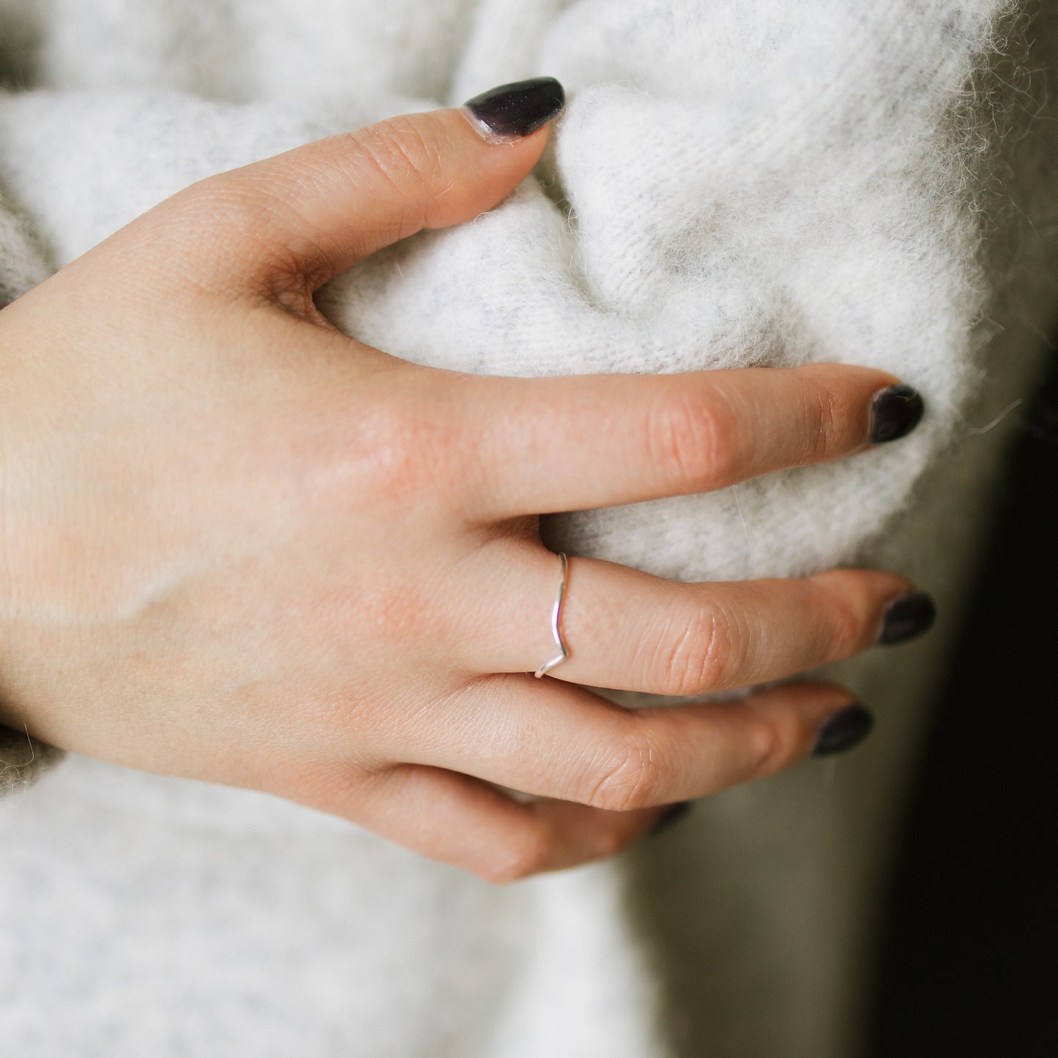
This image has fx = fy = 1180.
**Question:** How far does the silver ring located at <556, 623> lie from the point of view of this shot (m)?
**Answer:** The camera is 0.174 meters from the silver ring located at <556, 623>.

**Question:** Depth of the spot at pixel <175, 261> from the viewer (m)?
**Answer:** The camera is 0.171 meters from the spot at pixel <175, 261>.

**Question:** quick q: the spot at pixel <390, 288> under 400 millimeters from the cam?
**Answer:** Yes

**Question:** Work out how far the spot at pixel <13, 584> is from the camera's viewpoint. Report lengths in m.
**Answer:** Roughly 0.176 meters from the viewpoint.

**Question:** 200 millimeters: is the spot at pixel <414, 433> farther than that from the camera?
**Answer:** No

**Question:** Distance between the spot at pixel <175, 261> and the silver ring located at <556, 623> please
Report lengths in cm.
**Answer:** I'd say 7.6 centimeters.

